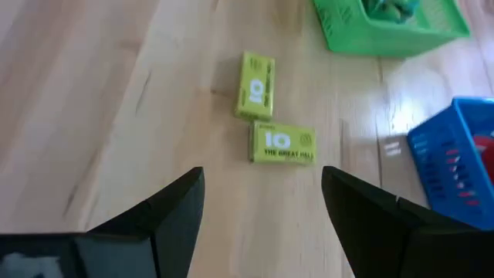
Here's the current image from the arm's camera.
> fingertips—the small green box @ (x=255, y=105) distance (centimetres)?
About 9.5 cm from the small green box @ (x=255, y=105).
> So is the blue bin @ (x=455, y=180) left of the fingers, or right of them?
It's right for the blue bin @ (x=455, y=180).
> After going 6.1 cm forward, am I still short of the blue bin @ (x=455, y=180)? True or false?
true
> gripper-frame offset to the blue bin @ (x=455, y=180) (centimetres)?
Measured from the fingertips in the gripper's frame, the blue bin @ (x=455, y=180) lies 16.7 cm right, 5.2 cm down and 9.0 cm forward.
